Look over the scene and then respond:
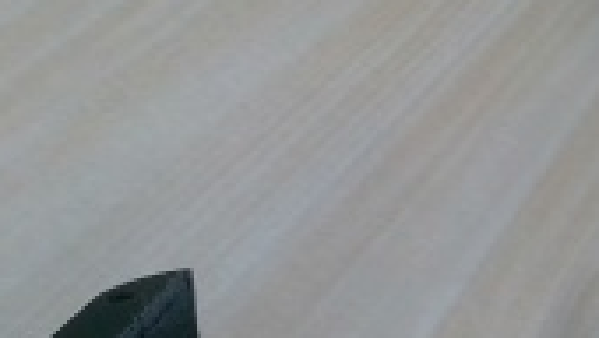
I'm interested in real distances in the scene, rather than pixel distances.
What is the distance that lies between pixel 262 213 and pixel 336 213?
0.014 m

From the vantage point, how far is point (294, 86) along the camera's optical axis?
0.559ft

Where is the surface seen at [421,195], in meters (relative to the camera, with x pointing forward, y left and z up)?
(0.156, -0.025, -0.005)

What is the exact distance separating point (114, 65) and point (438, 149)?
0.226 feet

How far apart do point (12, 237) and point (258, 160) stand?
1.83 inches

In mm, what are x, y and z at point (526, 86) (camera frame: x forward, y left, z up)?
(182, -55, 20)

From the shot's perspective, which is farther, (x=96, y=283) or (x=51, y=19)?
(x=51, y=19)

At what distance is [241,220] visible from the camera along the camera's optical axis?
14.6 centimetres

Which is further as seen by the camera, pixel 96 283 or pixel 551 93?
pixel 551 93

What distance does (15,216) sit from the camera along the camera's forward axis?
0.140 meters

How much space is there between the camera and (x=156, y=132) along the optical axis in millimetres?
157

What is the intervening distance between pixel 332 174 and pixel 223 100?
2.8cm

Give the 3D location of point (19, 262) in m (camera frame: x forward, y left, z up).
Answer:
(0.135, 0.046, -0.016)

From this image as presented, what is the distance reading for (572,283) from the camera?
0.147m

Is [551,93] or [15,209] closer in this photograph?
[15,209]

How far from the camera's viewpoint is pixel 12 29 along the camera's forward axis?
0.169m

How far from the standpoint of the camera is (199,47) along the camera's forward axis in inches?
6.84

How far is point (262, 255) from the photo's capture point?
142 mm

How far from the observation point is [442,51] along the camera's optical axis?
18.6cm

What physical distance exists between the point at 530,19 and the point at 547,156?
1.89 inches

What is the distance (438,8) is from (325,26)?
0.103ft
